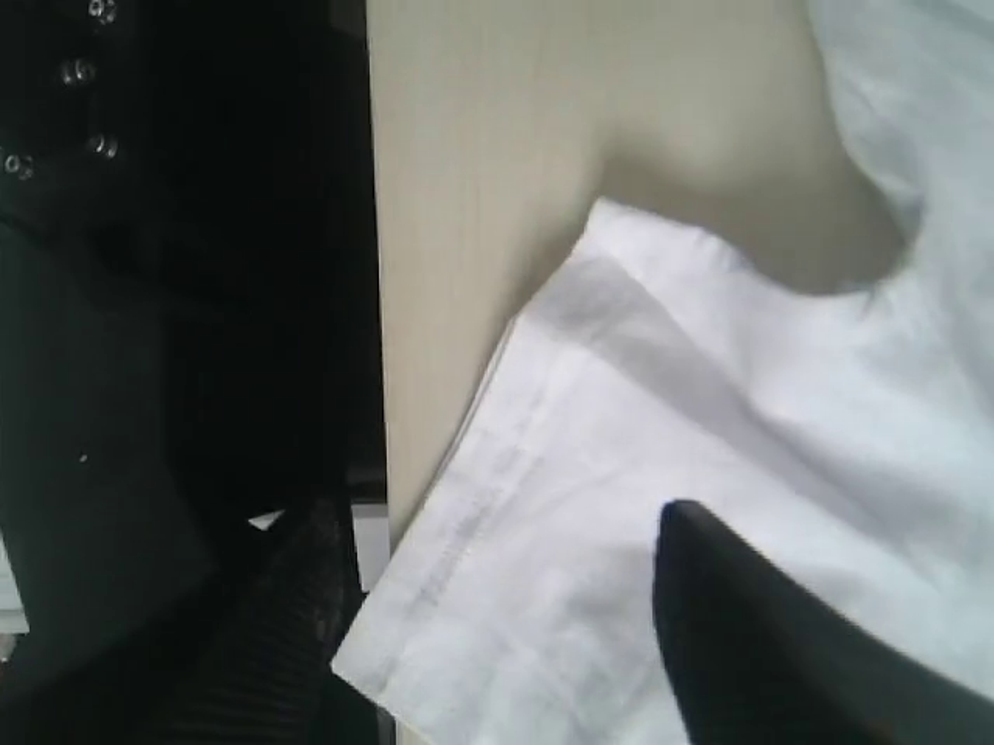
What lateral offset separates the white cloth at (660, 376) from the gripper's fingertips (millimeters)? -> Right by 45 millimeters.
